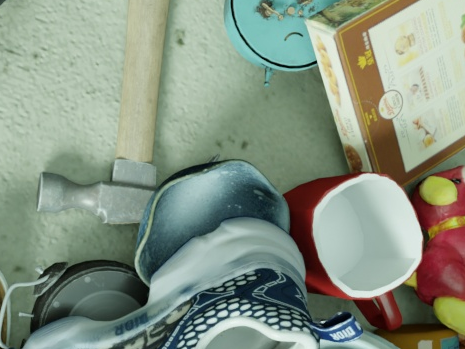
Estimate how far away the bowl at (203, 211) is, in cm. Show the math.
Endpoints: (134, 257), (287, 204)
Physical size ≈ 11.0 cm
Size in pixels = √((287 − 134)² + (257 − 204)²) = 162 px
Focal length ≈ 920 px
Distance = focal length × physical size ÷ size in pixels = 920 × 11.0 ÷ 162 = 62.5 cm
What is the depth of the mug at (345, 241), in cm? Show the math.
Endpoints: (373, 172), (373, 326)
Physical size ≈ 11.2 cm
Size in pixels = 326 − 172 = 154 px
Distance = focal length × physical size ÷ size in pixels = 920 × 11.2 ÷ 154 = 66.9 cm
